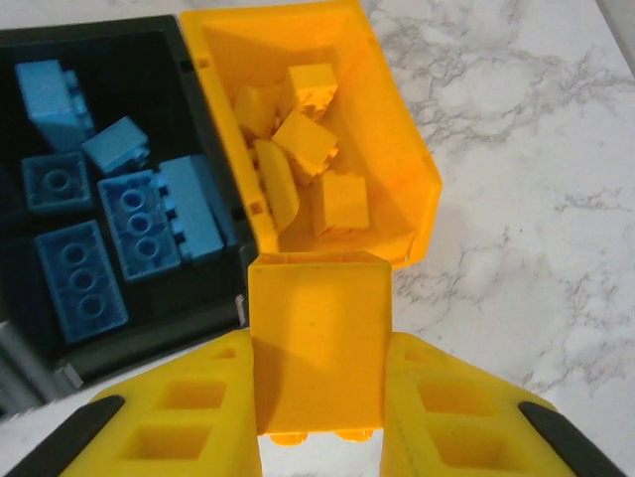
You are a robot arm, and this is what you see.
With 12 o'clock as straight ahead, which is closer to the direction of the blue lego seen at column 131, row 199 for a viewer in front of the camera looking back at it: 3 o'clock or 9 o'clock? 3 o'clock
Counting sideways only, which of the blue brick seen at column 75, row 263 or the small yellow plastic brick seen at column 310, row 144 sits farther from the left side of the frame? The small yellow plastic brick
Say someone nudges the blue lego seen at column 131, row 199 straight away from the middle of the picture. Would it slide left or right? Left
Cropping steadily from the right border, which object starts losing pixels first: the small yellow plastic brick seen at column 310, row 144 or the blue brick seen at column 75, row 263? The small yellow plastic brick
